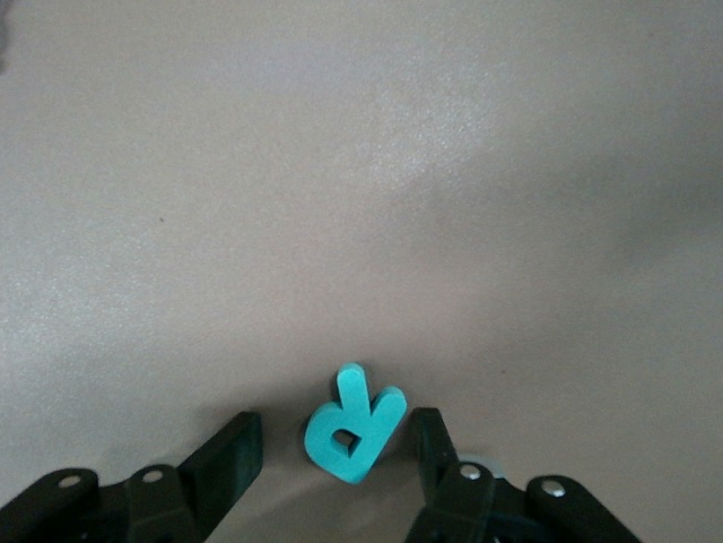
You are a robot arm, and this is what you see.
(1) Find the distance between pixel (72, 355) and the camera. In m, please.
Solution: Estimated at 0.144 m.
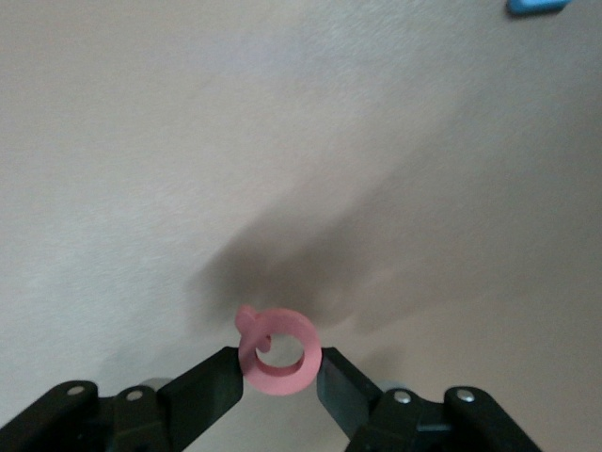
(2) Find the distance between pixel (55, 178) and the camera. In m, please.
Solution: Estimated at 0.155 m.
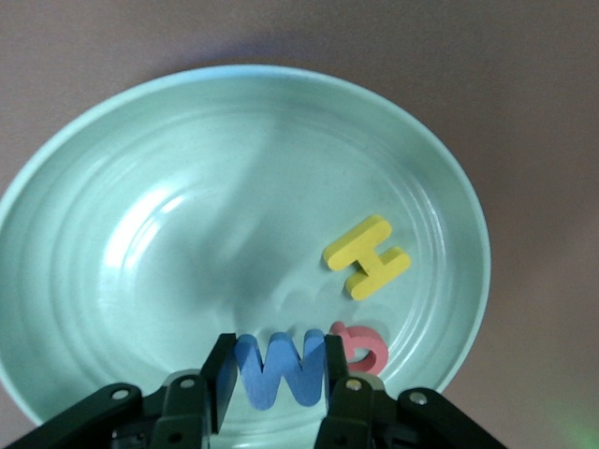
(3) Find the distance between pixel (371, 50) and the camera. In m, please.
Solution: Estimated at 0.140 m.
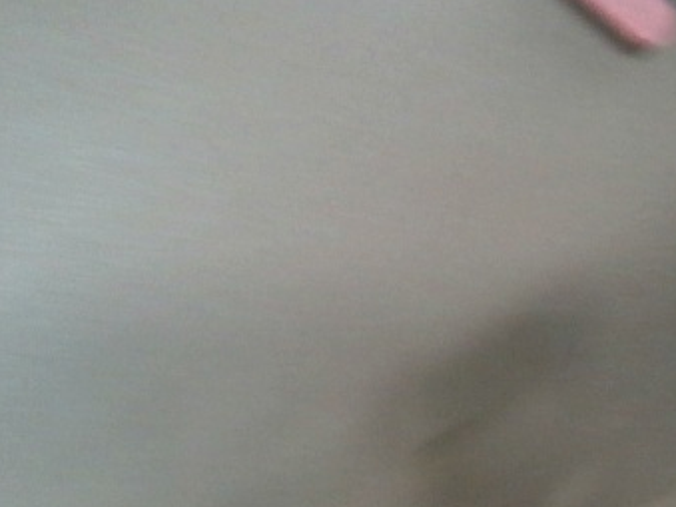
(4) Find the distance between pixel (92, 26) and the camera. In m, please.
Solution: Estimated at 0.170 m.
